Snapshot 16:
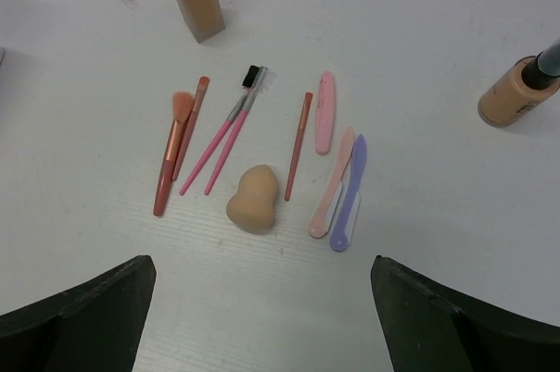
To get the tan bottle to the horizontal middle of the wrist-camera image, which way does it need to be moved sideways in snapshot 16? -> left
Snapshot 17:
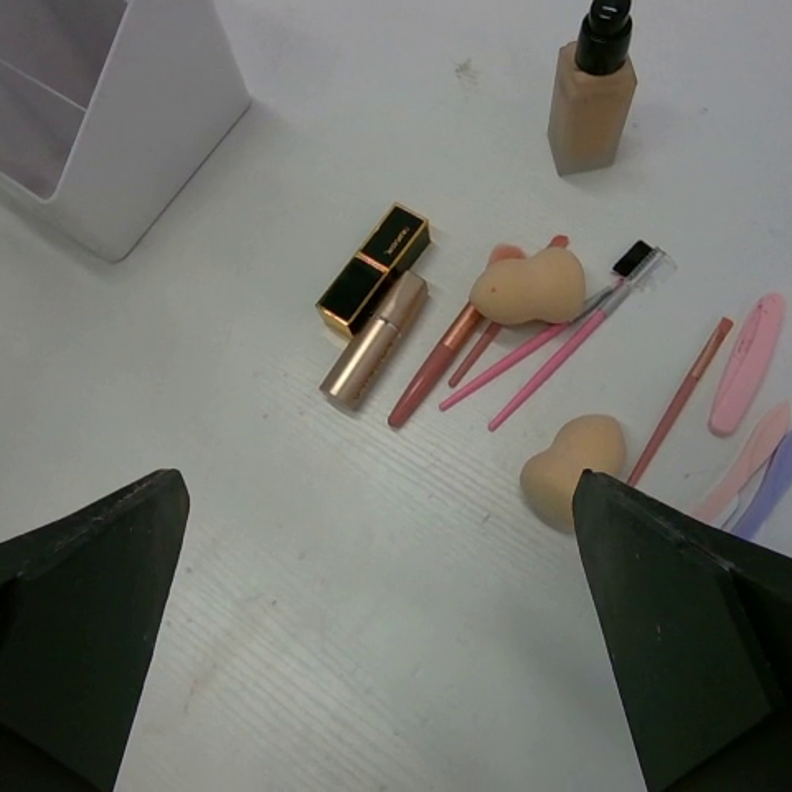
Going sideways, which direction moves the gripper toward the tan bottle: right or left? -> right
